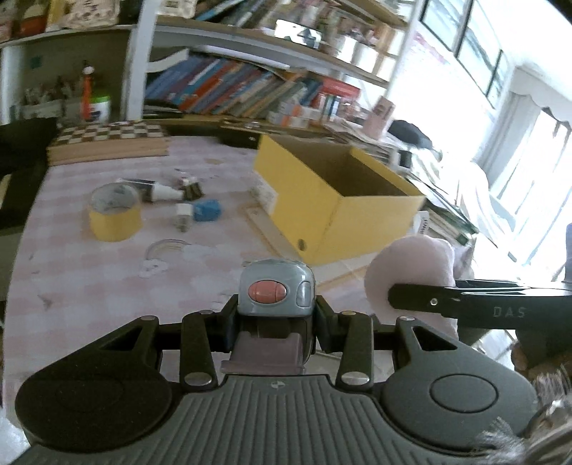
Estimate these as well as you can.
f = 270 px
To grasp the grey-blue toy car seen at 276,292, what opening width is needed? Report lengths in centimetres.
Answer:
approx. 3.4 cm
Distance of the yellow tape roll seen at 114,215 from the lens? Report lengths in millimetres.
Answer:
approx. 290 mm
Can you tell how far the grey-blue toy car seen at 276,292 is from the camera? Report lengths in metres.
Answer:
approx. 0.113 m
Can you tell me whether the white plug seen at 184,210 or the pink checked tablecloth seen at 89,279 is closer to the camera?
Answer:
the pink checked tablecloth
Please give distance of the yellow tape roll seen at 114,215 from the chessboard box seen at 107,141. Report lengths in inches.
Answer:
approx. 10.9 in
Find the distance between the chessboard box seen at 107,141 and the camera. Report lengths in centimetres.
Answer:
approx. 45.0 cm
